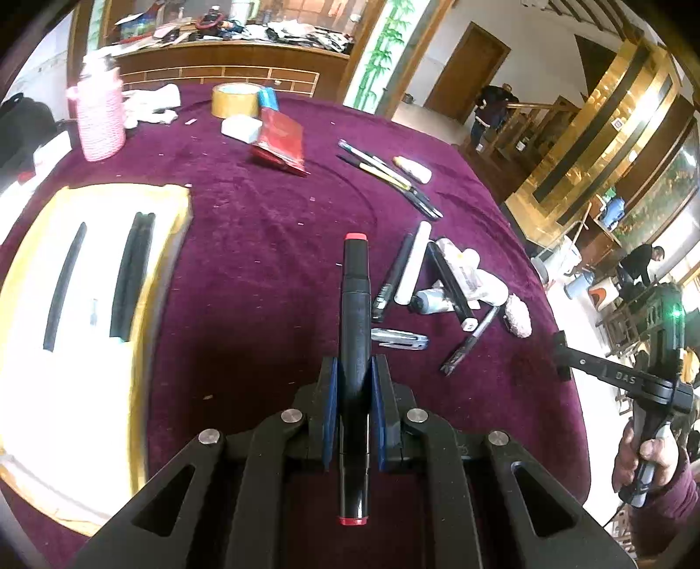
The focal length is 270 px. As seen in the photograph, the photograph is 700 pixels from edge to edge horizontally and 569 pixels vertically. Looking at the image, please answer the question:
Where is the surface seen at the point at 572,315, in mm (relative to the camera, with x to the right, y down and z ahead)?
(2090, 190, 1899)

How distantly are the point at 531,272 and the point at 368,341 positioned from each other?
0.437m

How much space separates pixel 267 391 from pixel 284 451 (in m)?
0.136

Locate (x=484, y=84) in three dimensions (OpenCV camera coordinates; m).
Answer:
(2.276, -3.605, 3.101)

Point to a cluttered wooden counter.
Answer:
(219, 61)

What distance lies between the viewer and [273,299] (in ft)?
0.755

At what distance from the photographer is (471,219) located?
17.16 inches

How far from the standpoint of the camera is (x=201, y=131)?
13.11 inches

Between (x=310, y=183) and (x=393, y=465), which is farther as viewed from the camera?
(x=310, y=183)

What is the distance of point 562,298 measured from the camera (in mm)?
1970

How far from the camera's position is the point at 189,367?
0.174 meters

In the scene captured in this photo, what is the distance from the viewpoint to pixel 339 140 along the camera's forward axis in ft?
1.427

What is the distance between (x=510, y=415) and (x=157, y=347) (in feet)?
1.164

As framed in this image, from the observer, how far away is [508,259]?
412mm

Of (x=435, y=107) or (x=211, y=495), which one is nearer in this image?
(x=211, y=495)

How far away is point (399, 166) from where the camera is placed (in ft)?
1.448

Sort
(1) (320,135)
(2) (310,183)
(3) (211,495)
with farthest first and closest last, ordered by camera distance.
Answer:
(1) (320,135) → (2) (310,183) → (3) (211,495)

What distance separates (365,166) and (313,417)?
0.397 m
